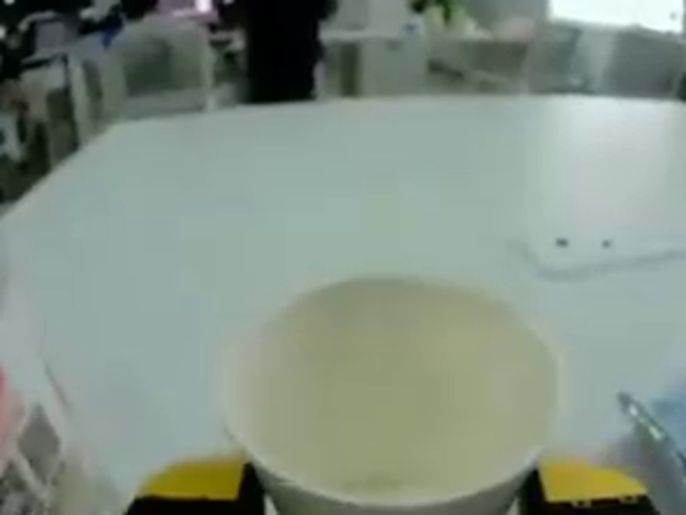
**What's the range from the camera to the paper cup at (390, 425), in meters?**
roughly 0.113 m

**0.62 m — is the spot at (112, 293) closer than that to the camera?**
yes

